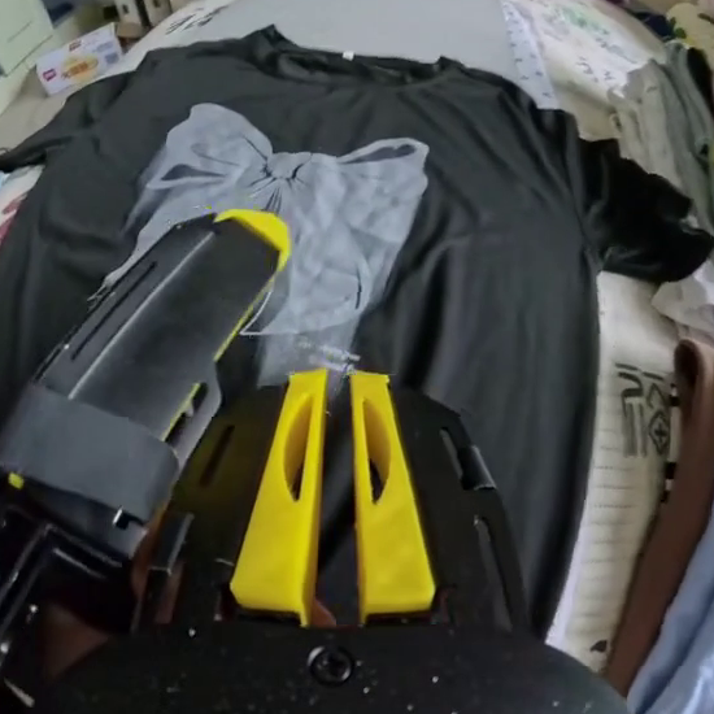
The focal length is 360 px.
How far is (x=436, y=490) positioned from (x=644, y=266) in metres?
0.368

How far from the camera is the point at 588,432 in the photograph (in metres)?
0.234

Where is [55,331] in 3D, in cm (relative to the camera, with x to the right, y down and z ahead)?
(-23.2, -2.3, 22.0)

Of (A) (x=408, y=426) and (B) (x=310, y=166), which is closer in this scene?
(A) (x=408, y=426)

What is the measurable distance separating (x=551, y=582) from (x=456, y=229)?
0.273 metres

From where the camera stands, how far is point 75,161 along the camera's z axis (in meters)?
0.289

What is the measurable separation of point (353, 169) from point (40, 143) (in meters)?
0.406

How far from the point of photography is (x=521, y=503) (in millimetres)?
212

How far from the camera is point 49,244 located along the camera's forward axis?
0.247m

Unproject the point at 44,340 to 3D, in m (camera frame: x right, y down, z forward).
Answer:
(-0.242, -0.017, 0.217)

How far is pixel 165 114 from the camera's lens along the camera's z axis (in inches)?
12.54

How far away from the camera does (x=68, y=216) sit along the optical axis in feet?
0.854

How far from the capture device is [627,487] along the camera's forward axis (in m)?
0.239

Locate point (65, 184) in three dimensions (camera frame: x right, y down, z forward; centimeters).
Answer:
(-29.6, -18.5, 27.6)

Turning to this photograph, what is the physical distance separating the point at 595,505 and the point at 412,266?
0.233 m

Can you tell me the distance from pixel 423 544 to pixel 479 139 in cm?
39.1

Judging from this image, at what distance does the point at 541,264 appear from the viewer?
0.922 ft

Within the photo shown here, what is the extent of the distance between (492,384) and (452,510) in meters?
0.183

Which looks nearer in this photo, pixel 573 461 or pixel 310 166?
pixel 573 461

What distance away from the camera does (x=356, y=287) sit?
0.835 feet

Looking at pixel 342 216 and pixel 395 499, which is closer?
pixel 395 499

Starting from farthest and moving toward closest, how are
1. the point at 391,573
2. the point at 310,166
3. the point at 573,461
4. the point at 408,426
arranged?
the point at 310,166
the point at 573,461
the point at 408,426
the point at 391,573

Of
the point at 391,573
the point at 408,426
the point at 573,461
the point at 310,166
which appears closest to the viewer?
the point at 391,573
